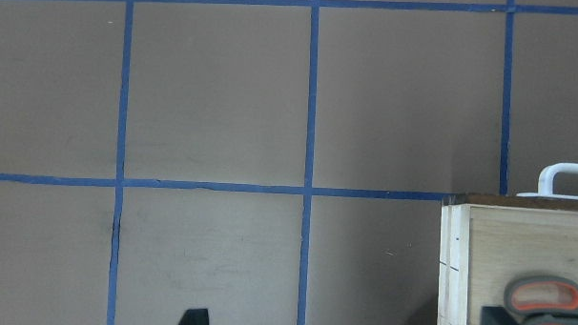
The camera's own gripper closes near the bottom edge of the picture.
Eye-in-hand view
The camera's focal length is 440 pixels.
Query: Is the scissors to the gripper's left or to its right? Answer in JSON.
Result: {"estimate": "right"}
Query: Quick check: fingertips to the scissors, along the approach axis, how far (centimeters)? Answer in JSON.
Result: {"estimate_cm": 24.1}
